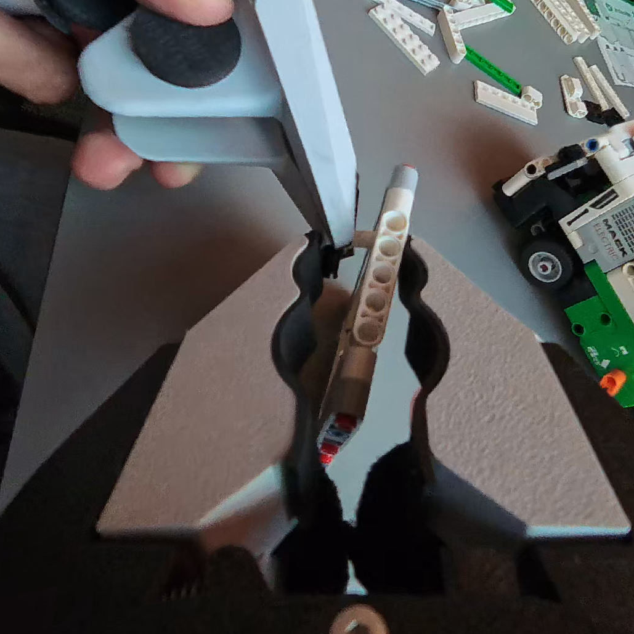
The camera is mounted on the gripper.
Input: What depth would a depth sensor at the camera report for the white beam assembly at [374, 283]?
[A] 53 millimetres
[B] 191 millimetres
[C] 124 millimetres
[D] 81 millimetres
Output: C
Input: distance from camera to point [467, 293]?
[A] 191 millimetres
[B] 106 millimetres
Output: B
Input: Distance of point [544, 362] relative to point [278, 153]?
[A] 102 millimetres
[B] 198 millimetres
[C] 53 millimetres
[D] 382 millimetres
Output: A
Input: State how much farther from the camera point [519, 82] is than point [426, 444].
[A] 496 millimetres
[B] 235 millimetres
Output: B
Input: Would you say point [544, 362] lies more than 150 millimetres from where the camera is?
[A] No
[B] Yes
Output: A
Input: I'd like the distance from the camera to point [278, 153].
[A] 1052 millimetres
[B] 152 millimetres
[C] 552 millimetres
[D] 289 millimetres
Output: B
